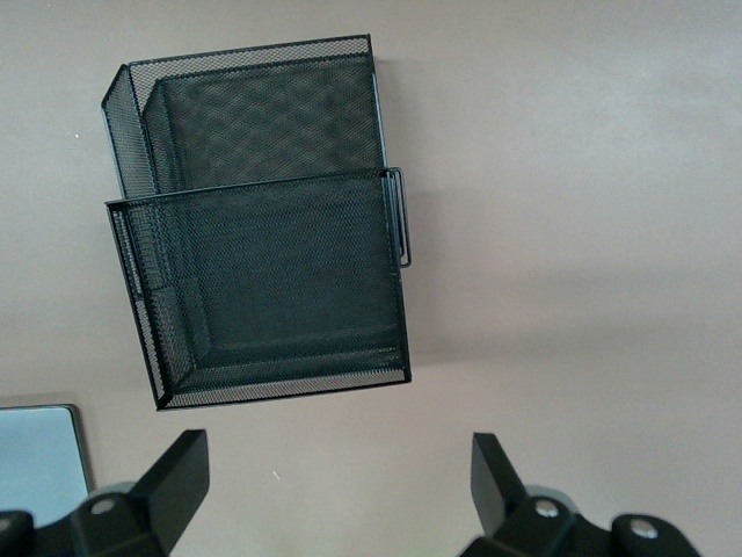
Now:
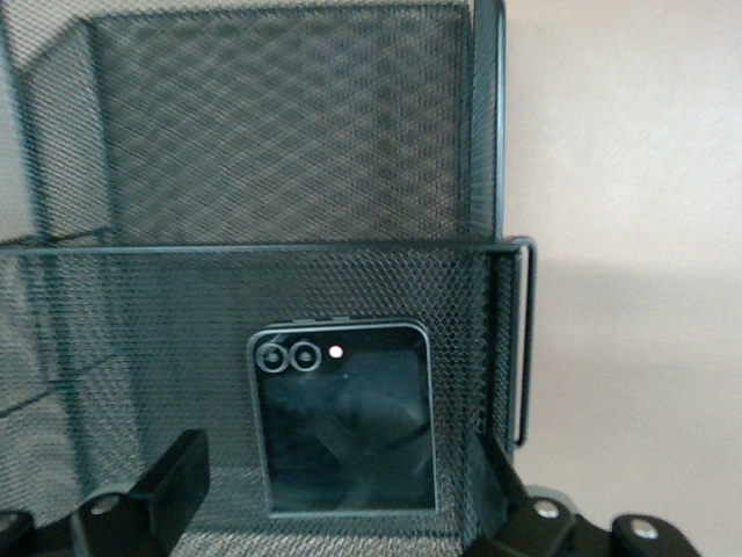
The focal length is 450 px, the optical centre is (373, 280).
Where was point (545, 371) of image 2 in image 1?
[443, 257]
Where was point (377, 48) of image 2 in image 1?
[324, 80]
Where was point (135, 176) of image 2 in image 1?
[193, 161]
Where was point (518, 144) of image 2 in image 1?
[409, 126]
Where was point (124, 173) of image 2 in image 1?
[187, 160]
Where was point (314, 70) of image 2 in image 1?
[290, 95]
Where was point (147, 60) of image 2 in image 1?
[195, 99]
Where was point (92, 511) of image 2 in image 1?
on the gripper
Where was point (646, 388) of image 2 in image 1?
[502, 261]
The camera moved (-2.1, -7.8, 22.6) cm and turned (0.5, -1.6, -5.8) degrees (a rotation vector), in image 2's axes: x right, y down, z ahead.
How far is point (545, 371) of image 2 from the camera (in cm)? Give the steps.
Match in image 1: (443, 257)
Lens distortion: small
Corrected for the turn = (443, 257) rotated by (-0.5, 1.6, 5.8) degrees = (458, 269)
Shift in y = 269 - 371 = -102 px
Pixels from centre = 269 - 280 = -11 px
Depth = (focal length × move down - pixels from centre × move ahead) / shift = (450 × (-7.8) - (-11) × 22.6) / (-102) = (-3510 - (-248.6)) / (-102) = -3261.4 / (-102) = 32.0 cm
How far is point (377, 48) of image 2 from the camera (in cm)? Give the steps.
Match in image 1: (324, 80)
Lens distortion: small
Corrected for the turn = (324, 80) rotated by (-0.5, 1.6, 5.8) degrees = (357, 82)
Shift in y = 82 - 48 = 34 px
Pixels from centre = 82 - 280 = -198 px
Depth = (focal length × move down - pixels from centre × move ahead) / shift = (450 × (-7.8) - (-198) × 22.6) / 34 = (-3510 - (-4474.8)) / 34 = 964.8 / 34 = 28.4 cm
